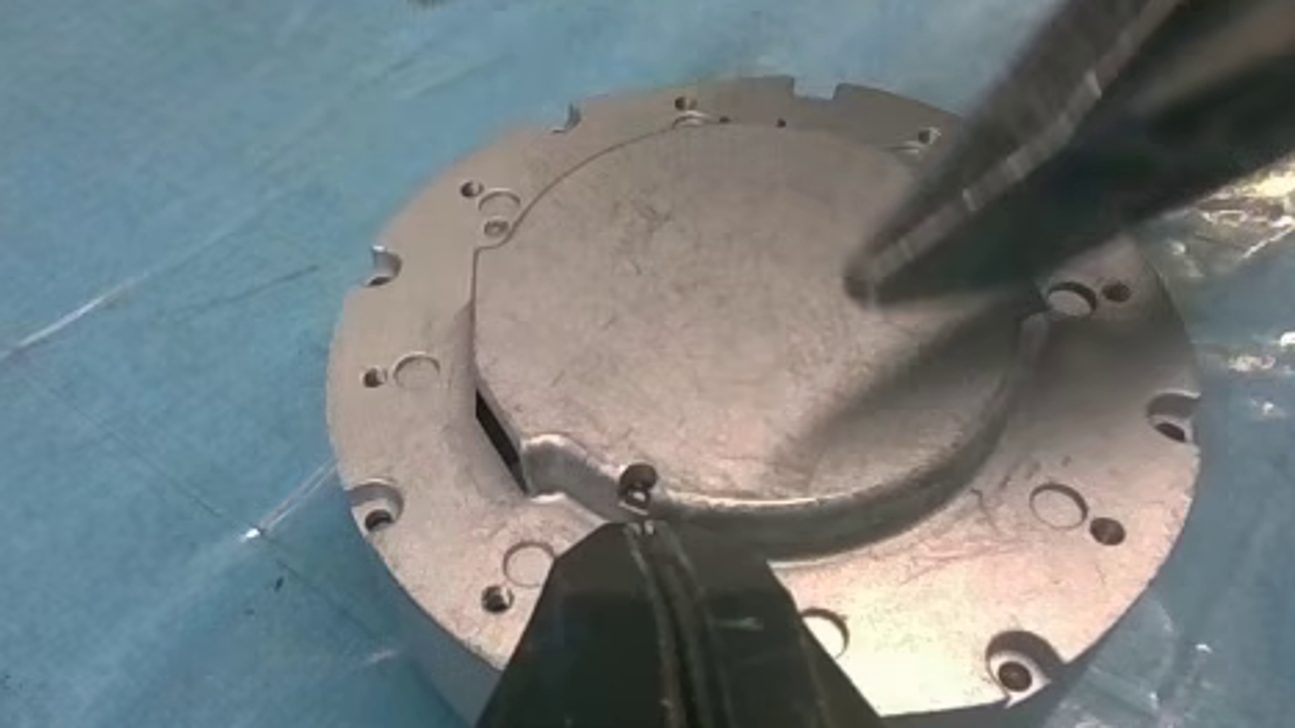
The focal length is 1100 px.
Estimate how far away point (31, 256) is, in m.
0.196
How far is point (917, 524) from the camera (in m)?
0.105
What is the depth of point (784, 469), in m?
0.103
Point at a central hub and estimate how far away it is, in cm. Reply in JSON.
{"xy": [676, 355], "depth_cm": 11.1}
